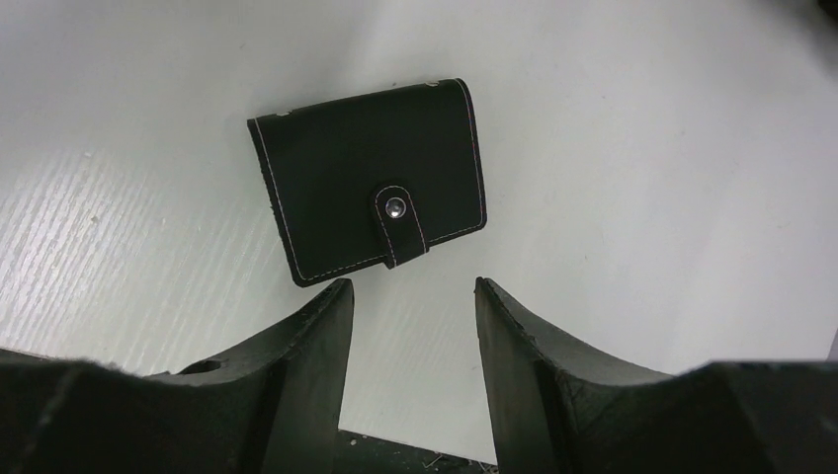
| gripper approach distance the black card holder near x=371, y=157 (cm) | 7.1 |
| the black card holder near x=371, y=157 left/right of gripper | left |
